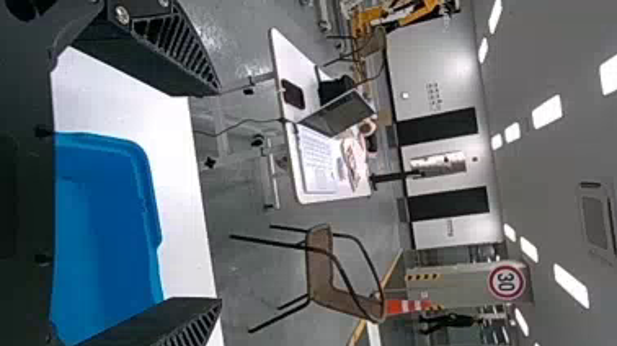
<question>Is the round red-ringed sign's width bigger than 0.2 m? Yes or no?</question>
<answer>Yes.</answer>
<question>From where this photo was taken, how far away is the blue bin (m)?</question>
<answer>About 0.40 m.</answer>
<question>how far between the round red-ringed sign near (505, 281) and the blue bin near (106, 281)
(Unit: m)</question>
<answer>About 4.81 m.</answer>
